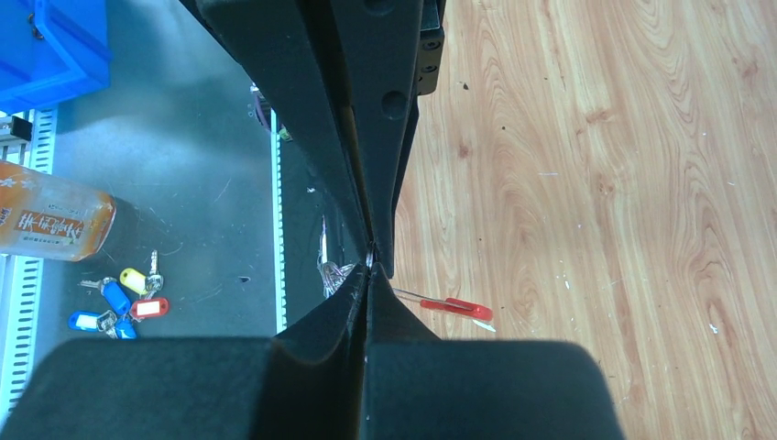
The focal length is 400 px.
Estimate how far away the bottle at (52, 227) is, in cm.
48.4
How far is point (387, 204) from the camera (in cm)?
14.0
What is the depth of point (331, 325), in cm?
8.4
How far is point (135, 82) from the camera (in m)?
0.579
